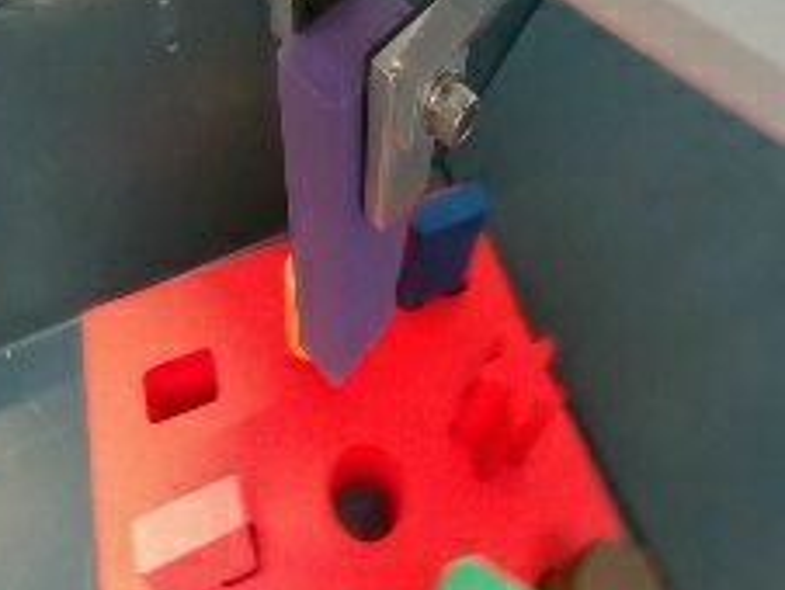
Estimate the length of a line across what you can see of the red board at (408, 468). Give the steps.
Real span ~ 23.8 cm
Opposite edges: (96, 487), (588, 458)
Span in the image = sqrt((588 - 96)**2 + (487 - 458)**2) = 493 px
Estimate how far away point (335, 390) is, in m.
0.28
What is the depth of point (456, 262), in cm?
28.6
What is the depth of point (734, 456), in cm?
26.9
